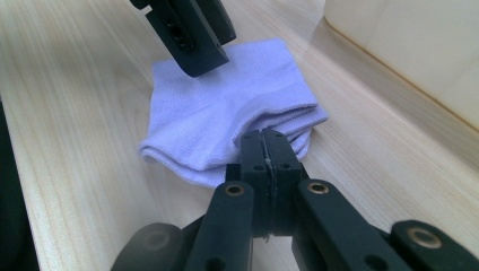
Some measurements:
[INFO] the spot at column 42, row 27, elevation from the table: 0 millimeters
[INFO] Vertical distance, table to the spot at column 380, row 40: 17 millimeters
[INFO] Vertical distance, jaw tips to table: 25 millimeters
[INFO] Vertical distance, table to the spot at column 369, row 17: 26 millimeters
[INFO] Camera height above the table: 125 millimeters
